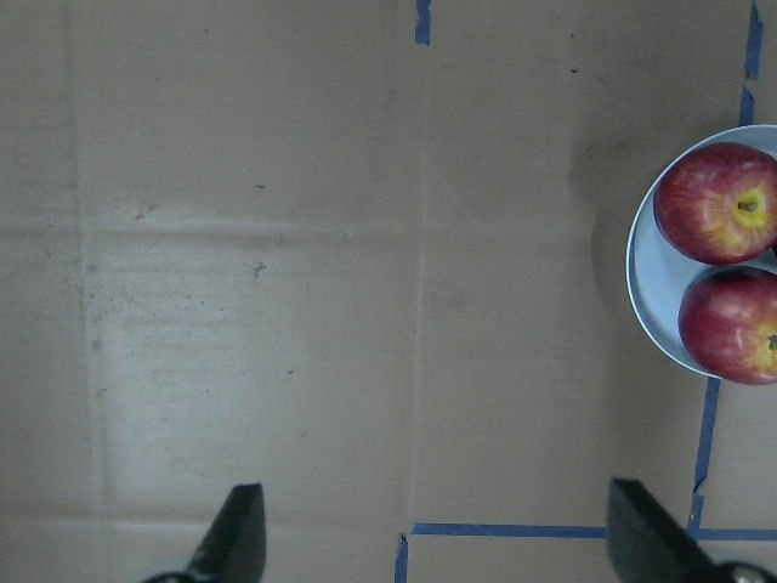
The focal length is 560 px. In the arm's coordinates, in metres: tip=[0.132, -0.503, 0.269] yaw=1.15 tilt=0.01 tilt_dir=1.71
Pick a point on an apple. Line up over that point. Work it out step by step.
Apple: pixel (716, 199)
Going straight down, the gripper lands at: (405, 335)
Offset right in the image ≈ 0.190 m
Offset up in the image ≈ 0.093 m
Image right, in the arm's axes = (cos(yaw), sin(yaw)) = (cos(1.15), sin(1.15)) = (0.408, 0.913)
Image up, in the arm's axes = (-sin(yaw), cos(yaw)) = (-0.913, 0.408)
Move = offset right × image right + offset up × image up = 0.190 × (0.408, 0.913) + 0.093 × (-0.913, 0.408) = (-0.007, 0.211) m
Goal = tip + move = (0.132, -0.503) + (-0.007, 0.211) = (0.125, -0.292) m
Distance to move = √((-0.007)² + 0.211²) = 0.211 m
Already lined up (within 0.02 m)? 0.211 ≥ 0.02, so no
